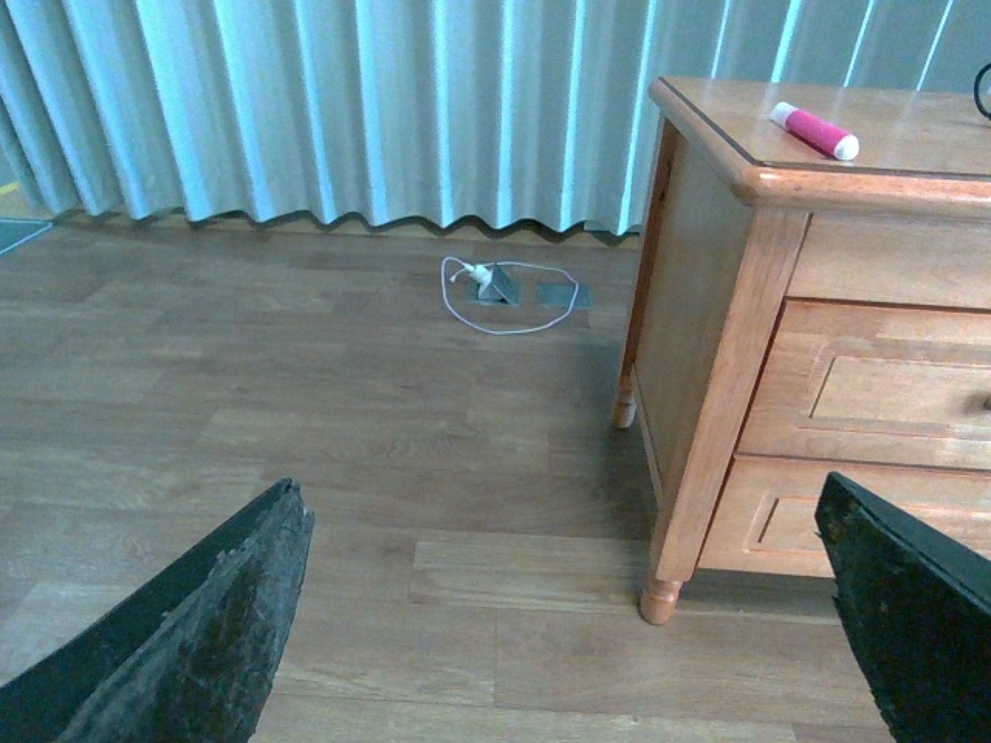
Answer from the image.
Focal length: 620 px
Tool tip moves 250 millimeters along its heading. Still short of the pink marker afterwards? (yes/no)
Yes.
The pink marker — how much sideways and how much up or down to line up, in millimetres? Positive means right and down.
[216, -2]
